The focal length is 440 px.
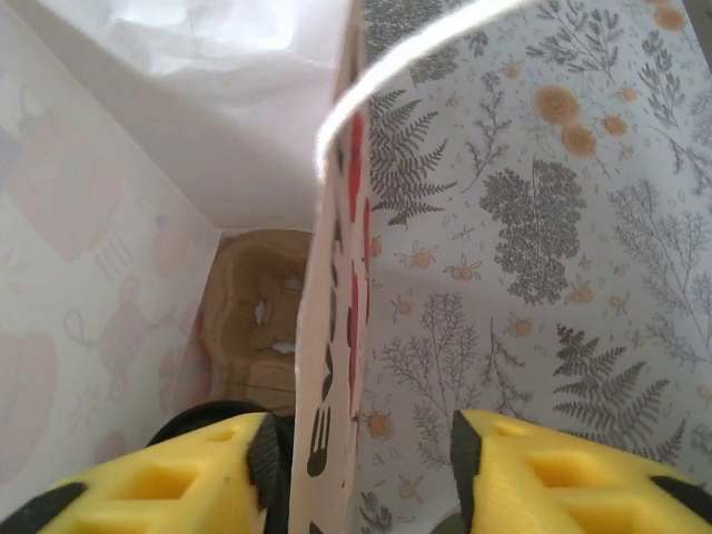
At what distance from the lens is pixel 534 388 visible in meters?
0.328

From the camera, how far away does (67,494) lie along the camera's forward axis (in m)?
0.061

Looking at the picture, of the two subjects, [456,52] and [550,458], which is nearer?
[550,458]

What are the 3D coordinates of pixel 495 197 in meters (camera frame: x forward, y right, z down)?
(0.373, 0.117, -0.060)

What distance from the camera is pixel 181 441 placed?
3.00 inches

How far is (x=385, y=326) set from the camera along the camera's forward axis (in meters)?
0.343

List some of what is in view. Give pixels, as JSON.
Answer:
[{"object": "bag wall", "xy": [334, 334]}, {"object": "brown cardboard carrier", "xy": [256, 312]}]

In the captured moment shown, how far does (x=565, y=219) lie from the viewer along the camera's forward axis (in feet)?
1.204

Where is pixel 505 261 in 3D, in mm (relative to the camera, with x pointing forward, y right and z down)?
(357, 120, -4)

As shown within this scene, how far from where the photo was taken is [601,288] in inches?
13.76

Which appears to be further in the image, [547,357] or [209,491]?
[547,357]

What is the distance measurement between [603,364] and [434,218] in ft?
0.572

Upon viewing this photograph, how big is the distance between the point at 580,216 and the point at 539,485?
13.97 inches

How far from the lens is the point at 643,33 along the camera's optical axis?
422 mm

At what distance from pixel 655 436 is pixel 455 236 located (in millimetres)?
210

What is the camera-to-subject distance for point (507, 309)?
13.60 inches

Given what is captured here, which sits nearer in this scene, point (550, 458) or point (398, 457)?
point (550, 458)

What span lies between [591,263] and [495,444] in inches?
12.95
